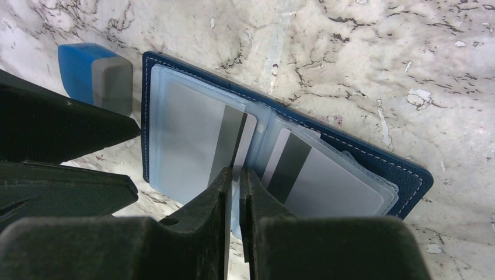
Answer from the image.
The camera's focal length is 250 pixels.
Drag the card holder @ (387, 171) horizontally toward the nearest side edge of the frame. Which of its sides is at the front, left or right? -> Right
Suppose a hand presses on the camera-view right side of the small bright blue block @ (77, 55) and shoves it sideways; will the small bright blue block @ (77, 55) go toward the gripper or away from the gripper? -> Away from the gripper
